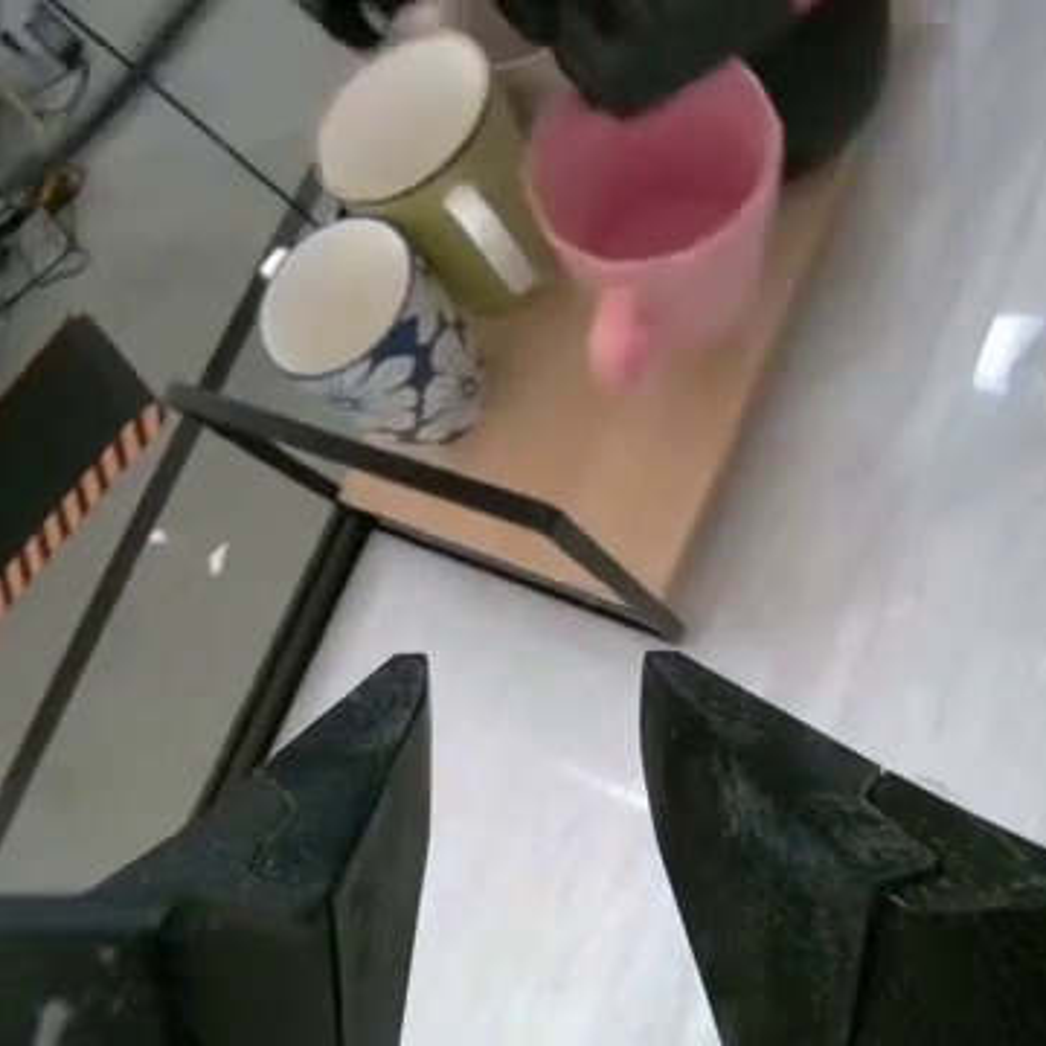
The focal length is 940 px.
How much jaw opening does the blue-flowered mug at [361, 306] require? A rough figure will do. Tell me briefly. Answer: Around 7 cm, I'd say.
how long is the blue-flowered mug at [361, 306] actually, not in the image
A rough figure will do. Tell me briefly. Answer: close to 12 cm
Could you estimate how far the cream mug at [416, 143] is from the camera? A rough figure will do. Tell me briefly. Answer: Approximately 43 cm.
How far is the blue-flowered mug at [361, 306] from where the picture was taken? A rough figure will do. Tell me briefly. Answer: Around 42 cm.
From the cream mug at [416, 143], how far is the blue-flowered mug at [361, 306]? A rough figure will do. Tell me briefly. Answer: Straight line: 8 cm.
